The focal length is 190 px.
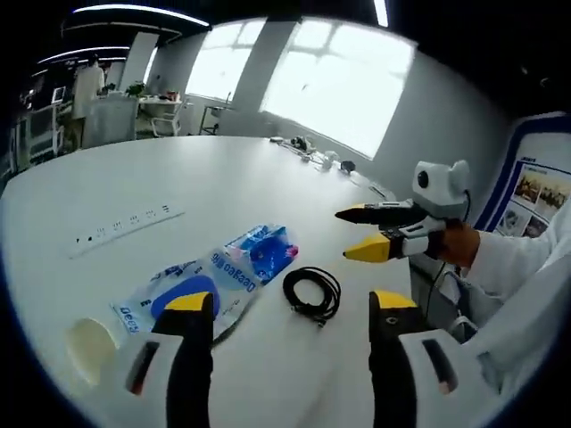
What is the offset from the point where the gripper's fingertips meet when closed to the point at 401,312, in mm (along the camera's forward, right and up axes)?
(-48, 61, -2)

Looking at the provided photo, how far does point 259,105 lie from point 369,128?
159.7 cm

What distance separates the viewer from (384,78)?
1605mm

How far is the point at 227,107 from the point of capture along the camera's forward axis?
8.784 ft

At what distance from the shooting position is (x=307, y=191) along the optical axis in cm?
74.4

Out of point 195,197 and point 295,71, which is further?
point 295,71

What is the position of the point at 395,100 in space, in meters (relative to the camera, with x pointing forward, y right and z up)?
(1.644, 1.206, 1.298)

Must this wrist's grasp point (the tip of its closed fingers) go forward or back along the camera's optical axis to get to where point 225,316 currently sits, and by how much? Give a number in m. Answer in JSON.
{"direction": "forward", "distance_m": 0.089}

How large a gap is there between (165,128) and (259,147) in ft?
6.233

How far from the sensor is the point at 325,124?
2.155 meters

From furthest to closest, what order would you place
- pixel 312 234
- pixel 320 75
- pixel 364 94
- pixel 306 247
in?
pixel 320 75 > pixel 364 94 > pixel 312 234 > pixel 306 247

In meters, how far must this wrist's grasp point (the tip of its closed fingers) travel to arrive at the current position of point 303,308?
0.178

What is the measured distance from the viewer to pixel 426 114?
1478 millimetres

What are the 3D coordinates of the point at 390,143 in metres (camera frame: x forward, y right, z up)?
(1.807, 1.114, 0.782)

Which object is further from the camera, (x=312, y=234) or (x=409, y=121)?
(x=409, y=121)

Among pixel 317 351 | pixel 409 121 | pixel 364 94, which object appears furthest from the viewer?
pixel 364 94

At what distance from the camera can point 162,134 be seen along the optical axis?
6.295ft

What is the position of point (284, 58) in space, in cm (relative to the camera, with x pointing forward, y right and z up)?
(205.1, -10.6, 223.7)

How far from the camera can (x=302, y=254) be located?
0.407m

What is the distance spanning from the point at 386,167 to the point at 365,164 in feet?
0.846

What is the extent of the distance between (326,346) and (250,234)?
0.267 m

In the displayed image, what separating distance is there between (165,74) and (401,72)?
5.615 meters

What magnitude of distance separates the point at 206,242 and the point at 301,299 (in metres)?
0.203

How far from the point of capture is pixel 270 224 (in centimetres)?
46.3

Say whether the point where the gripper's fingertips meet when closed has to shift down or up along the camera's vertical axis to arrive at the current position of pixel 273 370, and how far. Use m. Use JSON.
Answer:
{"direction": "down", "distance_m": 0.154}

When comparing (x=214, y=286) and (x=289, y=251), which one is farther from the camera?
(x=289, y=251)

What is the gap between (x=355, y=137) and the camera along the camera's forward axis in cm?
203.2
